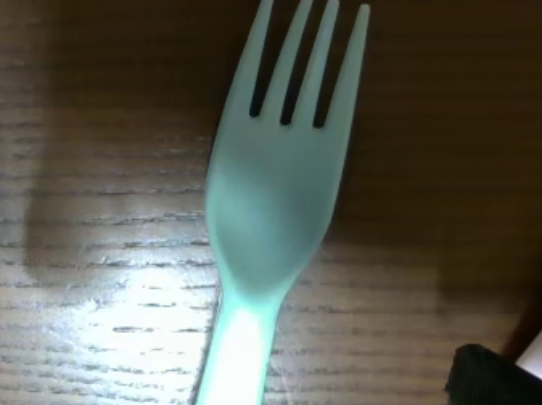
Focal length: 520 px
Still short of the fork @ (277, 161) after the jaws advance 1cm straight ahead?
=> Yes
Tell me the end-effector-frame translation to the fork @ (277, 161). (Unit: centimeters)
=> Move 1.5cm right, 3.3cm up and 2.5cm forward.
